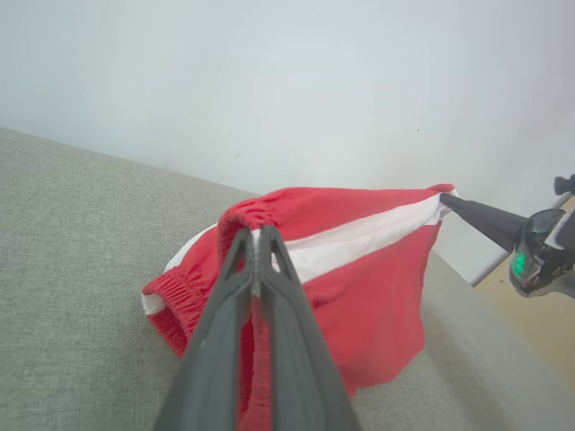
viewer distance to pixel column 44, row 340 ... 0.137 m
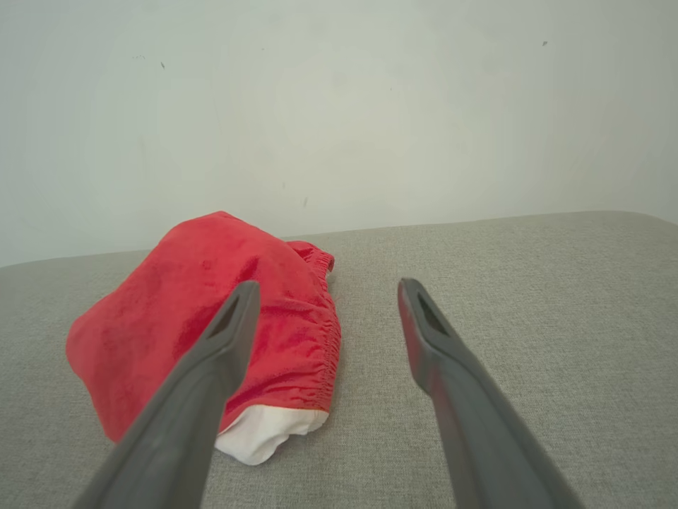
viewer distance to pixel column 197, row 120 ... 0.597 m
